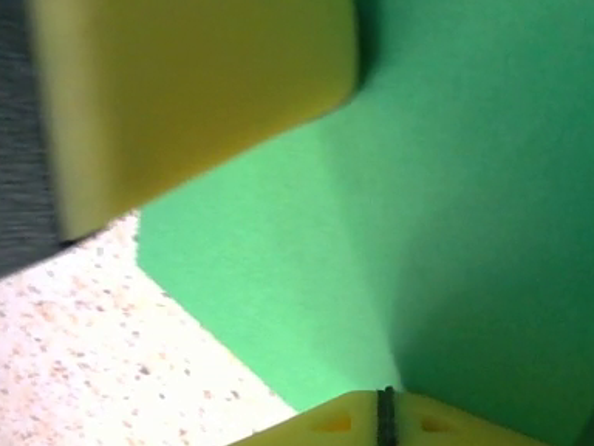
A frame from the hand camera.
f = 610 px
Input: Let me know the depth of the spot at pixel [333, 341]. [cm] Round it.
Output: approximately 10 centimetres
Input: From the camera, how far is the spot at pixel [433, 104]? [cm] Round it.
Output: approximately 7 centimetres
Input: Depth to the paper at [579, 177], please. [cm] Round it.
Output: approximately 6 centimetres
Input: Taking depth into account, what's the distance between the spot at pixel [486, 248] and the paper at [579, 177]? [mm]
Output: approximately 16 millimetres
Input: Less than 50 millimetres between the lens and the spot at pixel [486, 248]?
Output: no
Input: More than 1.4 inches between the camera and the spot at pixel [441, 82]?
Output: yes
